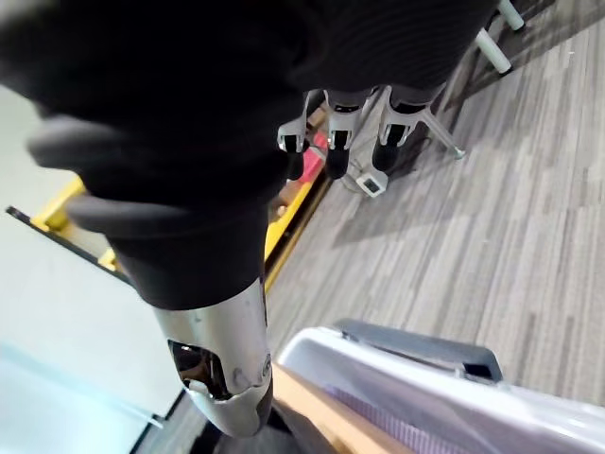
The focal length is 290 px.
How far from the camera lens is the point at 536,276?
695 mm

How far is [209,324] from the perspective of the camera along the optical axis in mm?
76

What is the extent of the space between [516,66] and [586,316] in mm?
1269

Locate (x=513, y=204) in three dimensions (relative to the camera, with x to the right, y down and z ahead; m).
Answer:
(0.669, -0.099, 0.874)

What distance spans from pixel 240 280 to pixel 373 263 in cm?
125.5

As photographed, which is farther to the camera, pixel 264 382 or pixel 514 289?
pixel 514 289

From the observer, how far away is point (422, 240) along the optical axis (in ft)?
3.625

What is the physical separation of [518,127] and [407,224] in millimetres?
524

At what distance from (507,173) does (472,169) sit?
0.542 feet

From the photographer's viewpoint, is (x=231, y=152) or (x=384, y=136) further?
(x=384, y=136)

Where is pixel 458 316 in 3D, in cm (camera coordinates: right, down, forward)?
(45.7, 22.1, 79.7)

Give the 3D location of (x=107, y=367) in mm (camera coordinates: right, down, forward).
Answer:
(-1314, 914, 1997)

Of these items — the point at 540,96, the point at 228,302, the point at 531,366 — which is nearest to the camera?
the point at 228,302

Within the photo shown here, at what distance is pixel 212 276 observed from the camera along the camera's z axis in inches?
2.71

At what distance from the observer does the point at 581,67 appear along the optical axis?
3.168 feet

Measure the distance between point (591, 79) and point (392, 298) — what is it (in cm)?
96.6

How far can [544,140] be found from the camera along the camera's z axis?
3.033ft

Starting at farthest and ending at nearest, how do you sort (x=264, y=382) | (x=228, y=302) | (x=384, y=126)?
(x=384, y=126)
(x=264, y=382)
(x=228, y=302)

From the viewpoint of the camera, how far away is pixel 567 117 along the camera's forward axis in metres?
0.899

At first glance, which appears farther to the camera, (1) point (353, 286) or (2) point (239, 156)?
(1) point (353, 286)

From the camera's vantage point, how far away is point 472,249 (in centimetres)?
89.8

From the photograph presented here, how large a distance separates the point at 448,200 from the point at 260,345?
4.007 feet

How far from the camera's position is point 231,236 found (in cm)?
6.5
